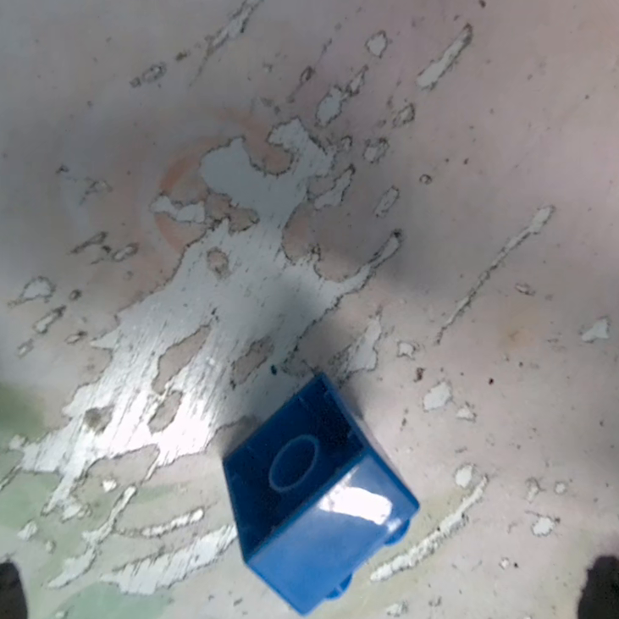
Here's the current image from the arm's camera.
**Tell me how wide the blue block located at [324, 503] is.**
3.1 cm

